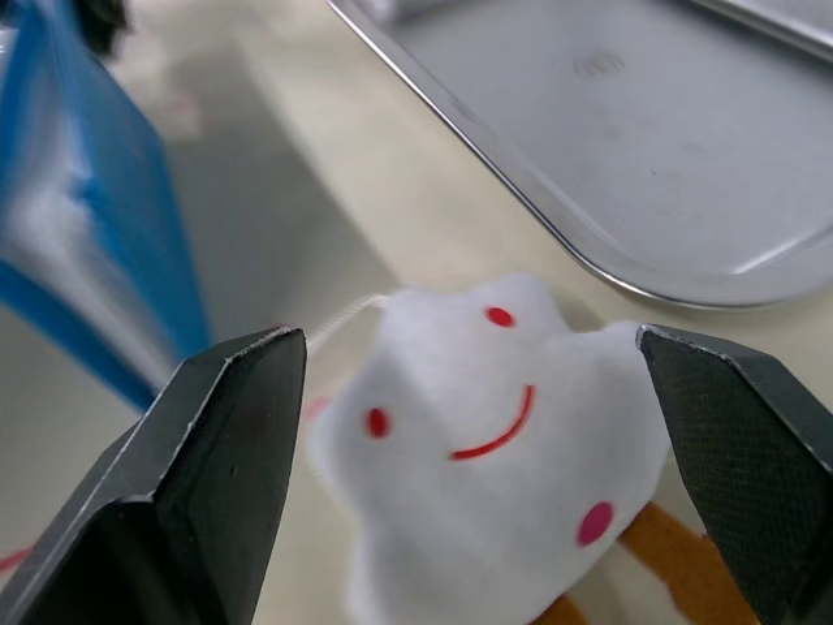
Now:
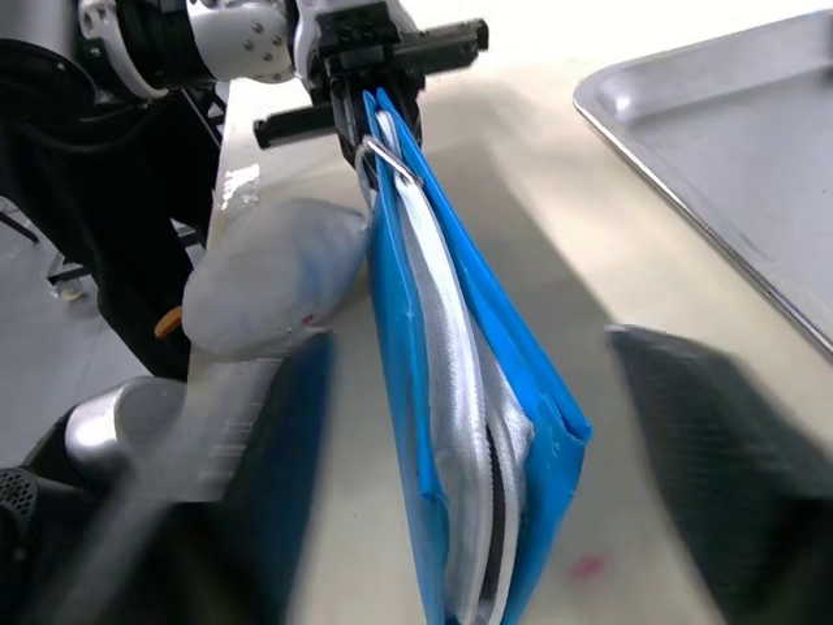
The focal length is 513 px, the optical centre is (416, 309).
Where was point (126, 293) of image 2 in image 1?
out of view
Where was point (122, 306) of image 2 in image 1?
out of view
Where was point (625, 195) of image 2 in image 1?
[386, 86]
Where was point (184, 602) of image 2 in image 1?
on the gripper
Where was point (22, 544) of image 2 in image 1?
out of view
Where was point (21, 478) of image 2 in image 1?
out of view
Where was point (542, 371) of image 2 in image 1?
moved
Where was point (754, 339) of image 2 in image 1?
[490, 198]
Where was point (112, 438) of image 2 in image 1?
out of view
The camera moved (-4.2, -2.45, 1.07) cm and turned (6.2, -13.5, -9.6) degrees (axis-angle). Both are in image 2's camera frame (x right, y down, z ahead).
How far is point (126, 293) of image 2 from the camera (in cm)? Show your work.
In image 1: out of view, so can't triangulate
Estimated depth ≈ 82.3 cm
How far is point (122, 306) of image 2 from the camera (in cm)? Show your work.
In image 1: out of view, so can't triangulate
Estimated depth ≈ 83.0 cm
